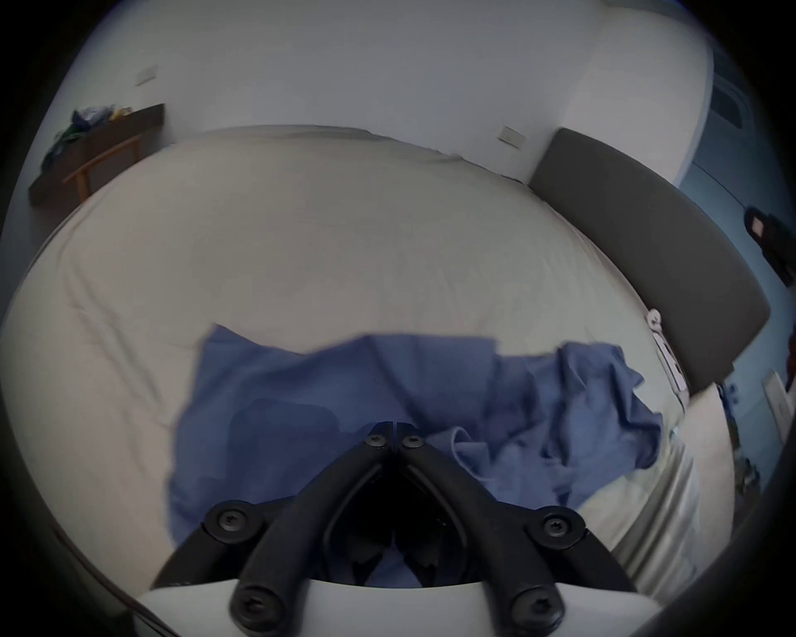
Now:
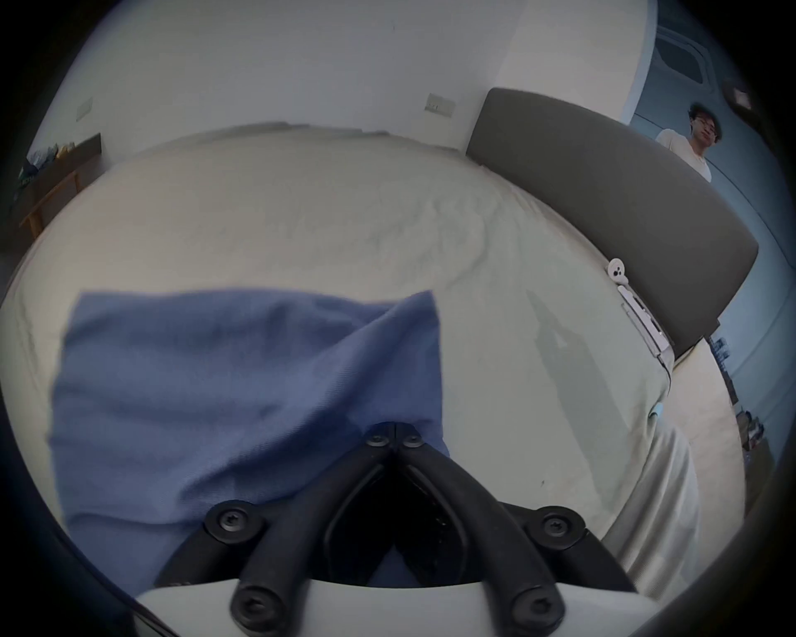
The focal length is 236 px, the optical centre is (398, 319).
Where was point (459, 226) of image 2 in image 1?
[568, 283]
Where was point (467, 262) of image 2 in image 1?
[584, 320]
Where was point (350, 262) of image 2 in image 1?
[534, 317]
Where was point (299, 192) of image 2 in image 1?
[457, 230]
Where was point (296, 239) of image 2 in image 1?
[492, 288]
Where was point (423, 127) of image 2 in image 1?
[492, 155]
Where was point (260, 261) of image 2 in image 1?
[480, 307]
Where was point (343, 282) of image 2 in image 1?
[539, 336]
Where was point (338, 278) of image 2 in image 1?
[535, 332]
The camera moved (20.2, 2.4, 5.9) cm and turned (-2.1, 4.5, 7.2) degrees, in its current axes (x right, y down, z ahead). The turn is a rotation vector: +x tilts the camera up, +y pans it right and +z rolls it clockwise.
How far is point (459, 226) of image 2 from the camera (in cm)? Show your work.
Match in image 1: (568, 283)
Lens distortion: too large to triangulate
Depth by eye ≈ 36.0 cm
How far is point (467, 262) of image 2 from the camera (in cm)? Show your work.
Match in image 1: (584, 320)
Lens distortion: too large to triangulate
Depth by eye ≈ 29.1 cm
